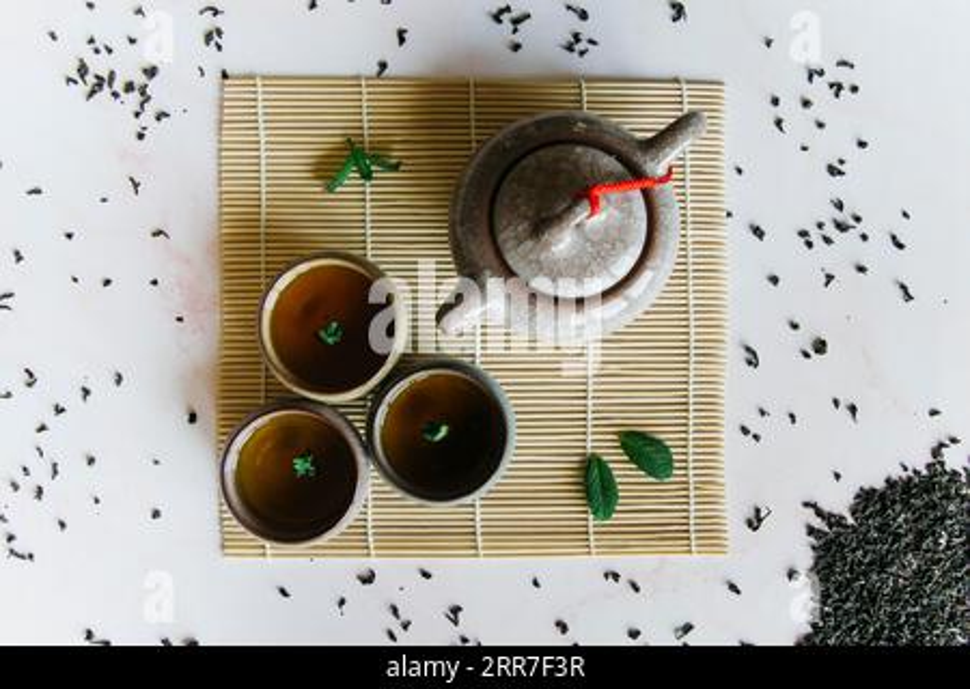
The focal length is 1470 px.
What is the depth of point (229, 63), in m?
0.73
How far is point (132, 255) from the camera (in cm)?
72.8
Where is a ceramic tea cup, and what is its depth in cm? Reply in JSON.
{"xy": [333, 326], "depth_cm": 67.0}
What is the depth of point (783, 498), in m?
0.73
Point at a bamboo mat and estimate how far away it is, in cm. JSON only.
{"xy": [533, 375], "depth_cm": 71.8}
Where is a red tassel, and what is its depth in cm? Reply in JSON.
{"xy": [624, 188], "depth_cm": 61.4}
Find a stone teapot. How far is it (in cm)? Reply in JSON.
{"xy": [563, 229], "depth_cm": 60.6}
